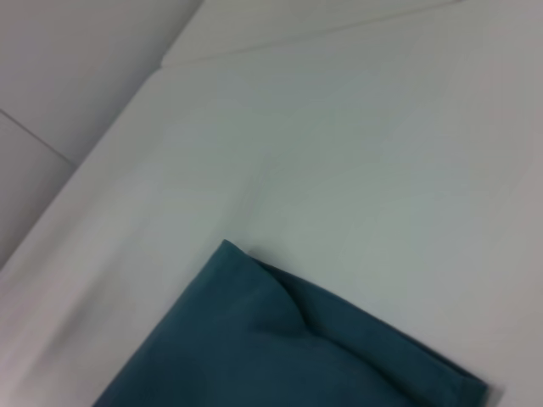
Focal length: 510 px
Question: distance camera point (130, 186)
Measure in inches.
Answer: About 25.9 in.

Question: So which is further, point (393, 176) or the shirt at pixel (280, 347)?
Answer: Point (393, 176).

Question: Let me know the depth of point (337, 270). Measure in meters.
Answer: About 0.341 m.

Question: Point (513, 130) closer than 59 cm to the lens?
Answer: Yes.

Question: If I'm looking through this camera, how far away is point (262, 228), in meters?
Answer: About 0.421 m.

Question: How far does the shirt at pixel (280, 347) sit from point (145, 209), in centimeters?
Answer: About 32.3 cm.

